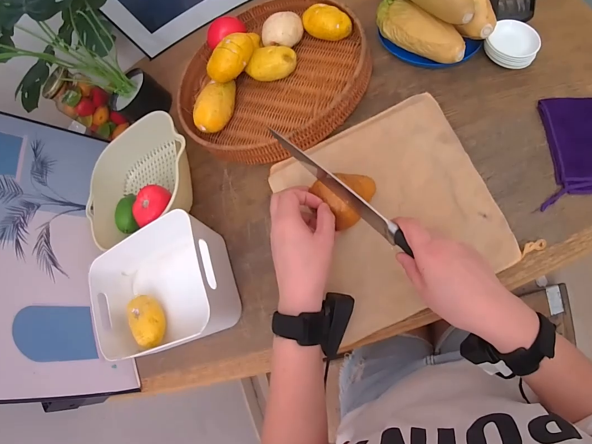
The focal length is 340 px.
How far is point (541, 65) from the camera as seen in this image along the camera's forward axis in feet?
1.35

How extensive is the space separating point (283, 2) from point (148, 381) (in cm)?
74.4

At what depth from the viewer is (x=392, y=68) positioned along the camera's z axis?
50.0 cm

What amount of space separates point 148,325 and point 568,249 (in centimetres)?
61.6

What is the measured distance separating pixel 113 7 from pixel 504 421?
94.3cm

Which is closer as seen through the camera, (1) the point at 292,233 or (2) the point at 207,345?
(1) the point at 292,233

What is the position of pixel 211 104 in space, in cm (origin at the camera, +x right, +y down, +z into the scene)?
(-13.9, -18.6, 51.3)

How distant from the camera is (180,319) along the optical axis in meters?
0.50

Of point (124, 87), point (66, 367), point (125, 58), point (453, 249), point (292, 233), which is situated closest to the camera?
point (453, 249)

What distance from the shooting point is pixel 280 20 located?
20.00 inches

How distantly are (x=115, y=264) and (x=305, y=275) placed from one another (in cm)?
38.1

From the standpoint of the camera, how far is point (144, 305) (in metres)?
0.50

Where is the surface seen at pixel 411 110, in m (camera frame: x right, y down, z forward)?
(0.159, -0.159, 0.443)

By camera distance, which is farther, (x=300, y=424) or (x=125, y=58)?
(x=125, y=58)

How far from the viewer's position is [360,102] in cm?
50.2

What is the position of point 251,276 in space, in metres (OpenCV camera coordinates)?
(-0.067, 0.080, 0.498)

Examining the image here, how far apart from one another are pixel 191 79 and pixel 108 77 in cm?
16.9

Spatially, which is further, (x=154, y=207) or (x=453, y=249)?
(x=154, y=207)

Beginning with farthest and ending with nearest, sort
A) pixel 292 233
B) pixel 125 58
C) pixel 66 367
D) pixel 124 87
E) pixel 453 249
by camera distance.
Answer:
pixel 125 58 → pixel 124 87 → pixel 66 367 → pixel 292 233 → pixel 453 249

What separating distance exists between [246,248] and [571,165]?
19.32 inches

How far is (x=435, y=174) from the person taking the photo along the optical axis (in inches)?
16.25

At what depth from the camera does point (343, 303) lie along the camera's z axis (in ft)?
1.24

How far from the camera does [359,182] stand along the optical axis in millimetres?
423
